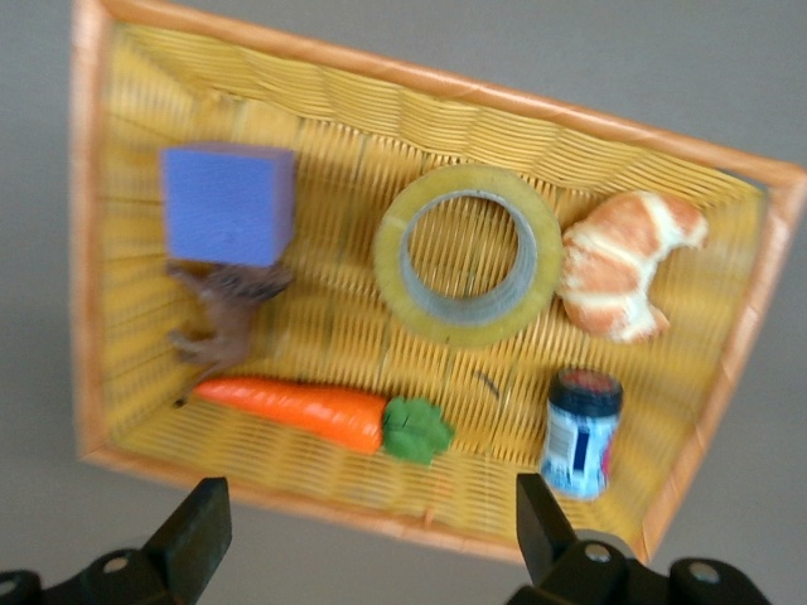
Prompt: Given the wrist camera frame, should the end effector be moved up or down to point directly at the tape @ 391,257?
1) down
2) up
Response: 2

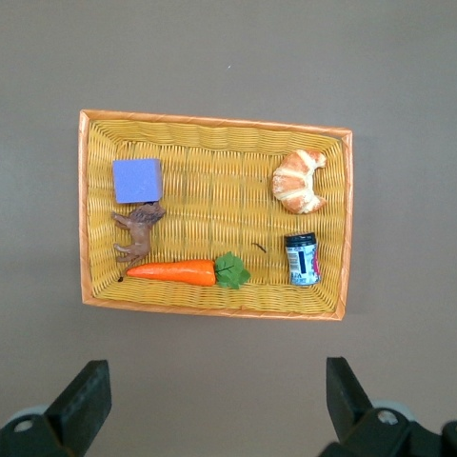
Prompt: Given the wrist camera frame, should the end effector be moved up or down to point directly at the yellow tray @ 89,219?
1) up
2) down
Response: 1

